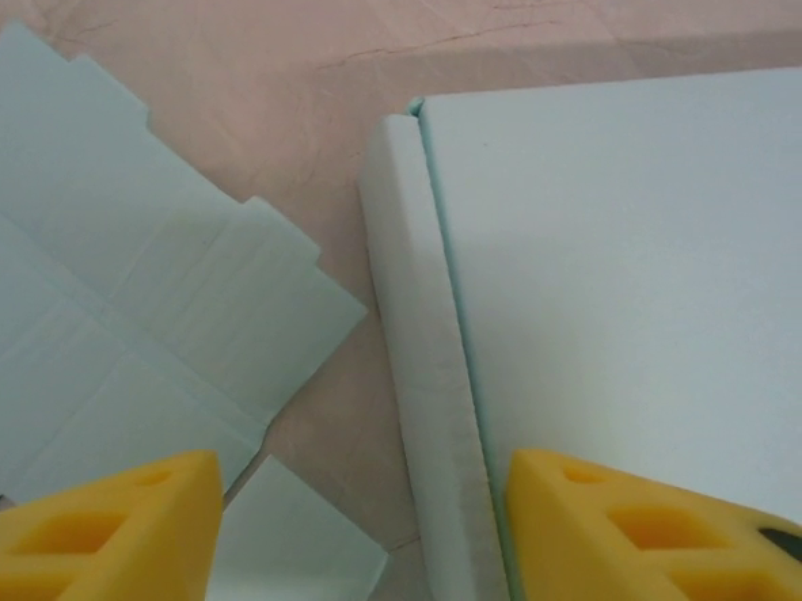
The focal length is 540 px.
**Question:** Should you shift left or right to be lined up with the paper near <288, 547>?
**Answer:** It's left for the paper near <288, 547>.

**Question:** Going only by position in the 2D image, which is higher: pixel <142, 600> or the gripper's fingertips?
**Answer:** In the 2D image, the gripper's fingertips appear higher than pixel <142, 600>.

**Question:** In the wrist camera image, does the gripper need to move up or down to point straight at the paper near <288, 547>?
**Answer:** Camera frame says down.

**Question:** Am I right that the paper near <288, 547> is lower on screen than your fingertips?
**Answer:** Yes.

